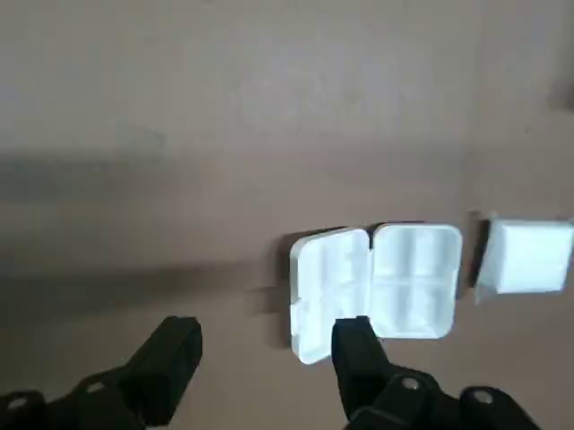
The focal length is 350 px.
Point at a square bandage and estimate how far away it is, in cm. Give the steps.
Pixel: (532, 254)
Opposite edges: (523, 292), (526, 221)
Apparent span = sqrt((526 - 523)^2 + (292 - 221)^2) = 71 px
Physical span ≈ 7.1 cm
Distance = focal length * physical span / apparent span = 350 * 7.1 / 71 = 35.0 cm
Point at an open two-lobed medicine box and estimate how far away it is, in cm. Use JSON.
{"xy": [415, 279], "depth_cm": 31.2}
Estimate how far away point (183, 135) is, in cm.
25.1
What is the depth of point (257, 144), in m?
0.266
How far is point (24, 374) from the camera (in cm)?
26.1
